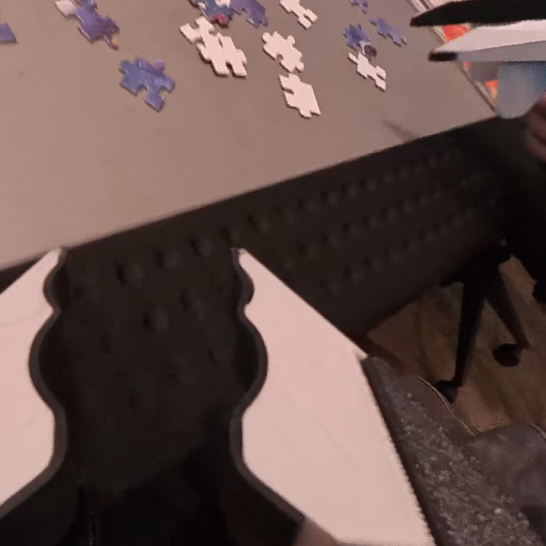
The 3D distance between point [95, 449] and point [126, 422] comes to 1.5 cm.
From where the picture was taken, point [360, 507] is about 6.9 cm away.
For point [95, 449] versus point [328, 220], the deeper object is point [328, 220].
The distance from the camera to point [126, 422] is 16.5 cm.
Point [1, 207] appears at a camera distance of 19.2 cm.
Of point [400, 439] and point [105, 311], nearest the camera position is point [400, 439].
